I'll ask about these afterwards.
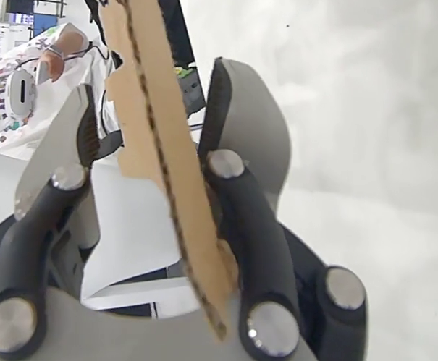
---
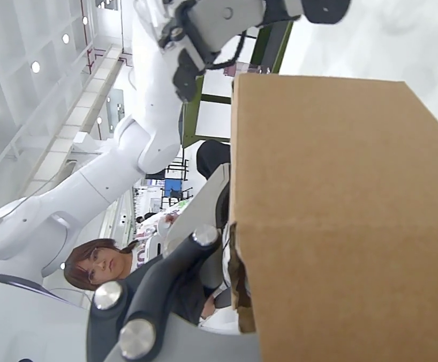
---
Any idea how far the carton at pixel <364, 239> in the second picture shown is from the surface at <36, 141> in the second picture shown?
699.3 cm

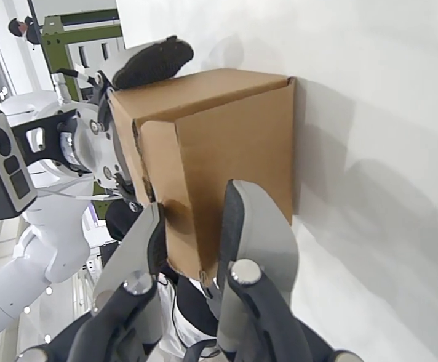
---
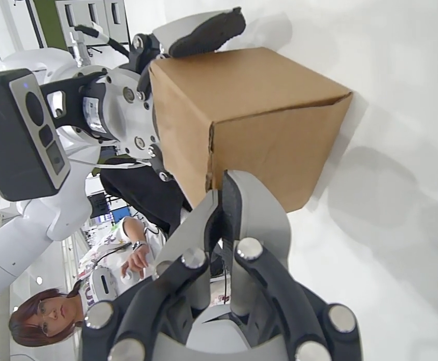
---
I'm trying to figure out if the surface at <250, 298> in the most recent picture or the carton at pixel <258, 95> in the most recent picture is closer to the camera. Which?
the surface at <250, 298> in the most recent picture

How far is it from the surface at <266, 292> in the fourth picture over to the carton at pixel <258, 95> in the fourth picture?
8.6 cm

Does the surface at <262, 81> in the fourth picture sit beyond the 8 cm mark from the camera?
yes

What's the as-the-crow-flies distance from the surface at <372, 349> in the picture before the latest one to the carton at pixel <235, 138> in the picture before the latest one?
12.8 cm

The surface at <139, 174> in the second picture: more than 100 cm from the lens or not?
no

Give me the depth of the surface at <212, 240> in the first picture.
8.0 cm

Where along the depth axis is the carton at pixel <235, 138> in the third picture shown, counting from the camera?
12.8 cm

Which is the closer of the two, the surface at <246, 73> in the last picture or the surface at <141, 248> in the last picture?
the surface at <246, 73> in the last picture

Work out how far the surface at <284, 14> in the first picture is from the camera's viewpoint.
31.6 cm

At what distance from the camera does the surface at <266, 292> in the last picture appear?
7.0 cm

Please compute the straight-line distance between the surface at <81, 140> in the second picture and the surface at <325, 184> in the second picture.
686.0 cm

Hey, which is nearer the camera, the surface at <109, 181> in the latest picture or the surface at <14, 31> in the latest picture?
the surface at <109, 181> in the latest picture

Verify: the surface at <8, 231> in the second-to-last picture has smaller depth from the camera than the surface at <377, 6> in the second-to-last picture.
no

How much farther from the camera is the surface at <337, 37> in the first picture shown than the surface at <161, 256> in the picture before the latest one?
15.6 cm

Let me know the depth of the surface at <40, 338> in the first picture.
6.0 cm

